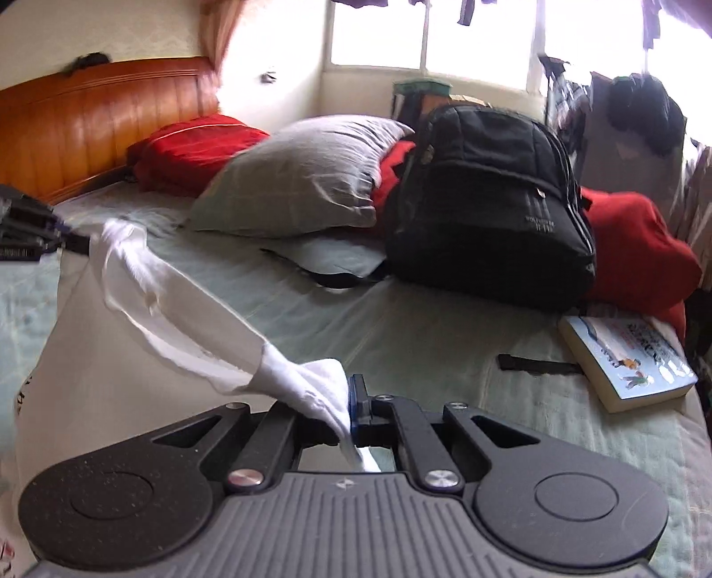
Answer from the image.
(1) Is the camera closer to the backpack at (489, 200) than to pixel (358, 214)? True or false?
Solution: True
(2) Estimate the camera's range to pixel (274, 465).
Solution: 6.2 cm
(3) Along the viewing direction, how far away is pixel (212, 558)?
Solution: 3.5 cm
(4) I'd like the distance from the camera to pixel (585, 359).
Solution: 37.0 cm
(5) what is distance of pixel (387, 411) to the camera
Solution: 9.7 cm
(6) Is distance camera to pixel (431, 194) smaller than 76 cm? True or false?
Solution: True
